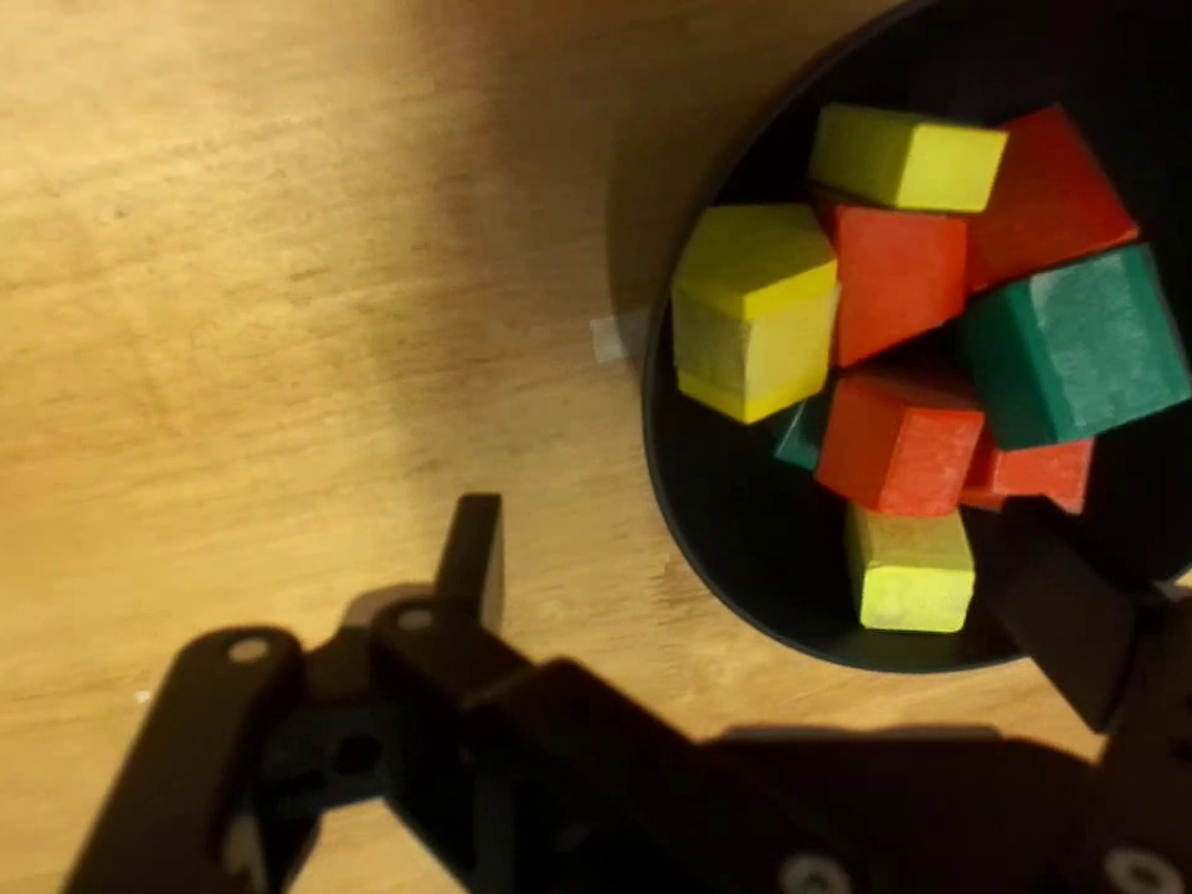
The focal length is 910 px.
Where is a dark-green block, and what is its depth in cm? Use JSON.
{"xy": [1111, 337], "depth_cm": 21.7}
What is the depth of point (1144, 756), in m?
0.084
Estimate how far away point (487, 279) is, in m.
0.253
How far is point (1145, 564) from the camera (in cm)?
24.8
